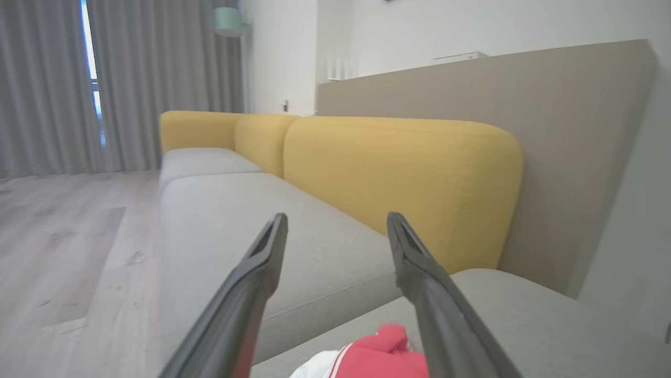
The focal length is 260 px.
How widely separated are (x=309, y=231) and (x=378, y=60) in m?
1.32

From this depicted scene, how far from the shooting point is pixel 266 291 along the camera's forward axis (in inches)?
3.13

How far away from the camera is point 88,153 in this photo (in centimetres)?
252.3

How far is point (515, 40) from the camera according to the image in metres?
0.93

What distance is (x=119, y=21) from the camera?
2.39 meters

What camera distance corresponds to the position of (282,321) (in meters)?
0.44

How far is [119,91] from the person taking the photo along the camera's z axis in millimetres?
2537

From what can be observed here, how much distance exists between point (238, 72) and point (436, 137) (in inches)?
124.24

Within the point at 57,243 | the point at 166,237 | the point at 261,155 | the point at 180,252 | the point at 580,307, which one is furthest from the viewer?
the point at 261,155

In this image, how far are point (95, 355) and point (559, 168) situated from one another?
138.9cm

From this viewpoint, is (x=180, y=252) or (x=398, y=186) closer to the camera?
(x=180, y=252)

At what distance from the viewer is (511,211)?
739 mm

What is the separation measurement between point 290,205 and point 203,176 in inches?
24.01

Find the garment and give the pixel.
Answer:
[379,357]

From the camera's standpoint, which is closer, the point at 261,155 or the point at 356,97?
the point at 356,97

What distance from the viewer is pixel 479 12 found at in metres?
1.03

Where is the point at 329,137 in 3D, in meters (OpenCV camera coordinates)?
(-0.026, -0.266, 1.076)

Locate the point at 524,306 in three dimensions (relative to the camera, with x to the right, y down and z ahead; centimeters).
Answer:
(32.8, 18.4, 43.4)
